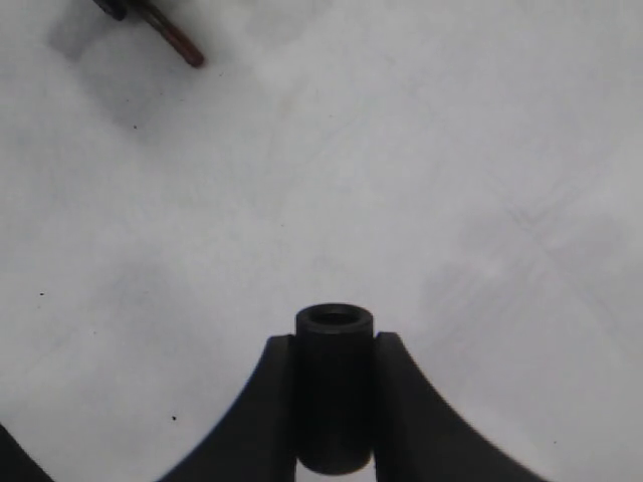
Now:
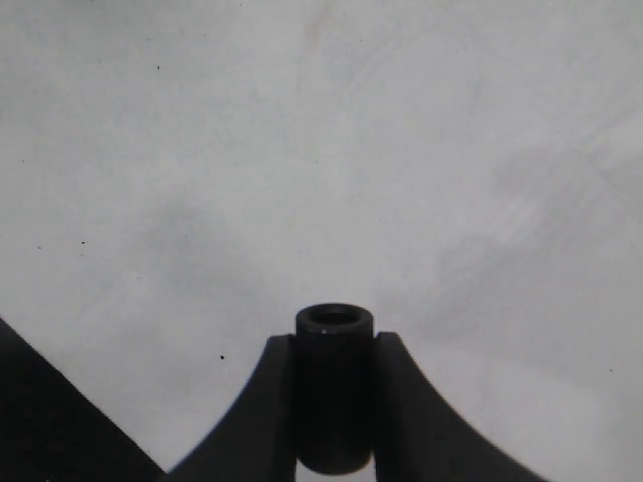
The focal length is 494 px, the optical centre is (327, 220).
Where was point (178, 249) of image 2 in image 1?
[137, 305]
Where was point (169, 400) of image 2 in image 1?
[114, 461]
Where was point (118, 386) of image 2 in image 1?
[62, 444]
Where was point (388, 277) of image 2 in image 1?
hidden
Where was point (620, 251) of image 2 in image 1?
[563, 326]
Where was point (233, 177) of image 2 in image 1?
[199, 236]
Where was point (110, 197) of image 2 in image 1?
[72, 249]
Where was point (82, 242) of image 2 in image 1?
[41, 294]
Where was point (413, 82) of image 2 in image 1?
[377, 157]
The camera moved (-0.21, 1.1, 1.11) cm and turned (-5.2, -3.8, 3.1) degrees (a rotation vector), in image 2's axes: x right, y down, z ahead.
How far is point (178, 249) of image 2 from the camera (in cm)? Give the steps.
Same point in image 1: (137, 305)
Lens distortion: small
Without the rotation = (137, 305) rotated by (5.2, 3.8, -3.1) degrees = (179, 267)
Shift in y = 267 - 249 = 18 px
Pixels from centre = 267 - 220 = 47 px
Depth = (focal length * move down - pixels from centre * move ahead) / shift = (494 * 1.1 - 47 * 1.11) / 18 = (543.4 - 52.17) / 18 = 491.23 / 18 = 27.3 cm
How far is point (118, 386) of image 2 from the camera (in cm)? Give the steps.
Same point in image 1: (62, 444)
Lens distortion: small
Without the rotation = (62, 444) rotated by (5.2, 3.8, -3.1) degrees = (122, 398)
Shift in y = 398 - 386 = 12 px
Pixels from centre = 398 - 220 = 178 px
Depth = (focal length * move down - pixels from centre * move ahead) / shift = (494 * 1.1 - 178 * 1.11) / 12 = (543.4 - 197.58) / 12 = 345.82 / 12 = 28.8 cm
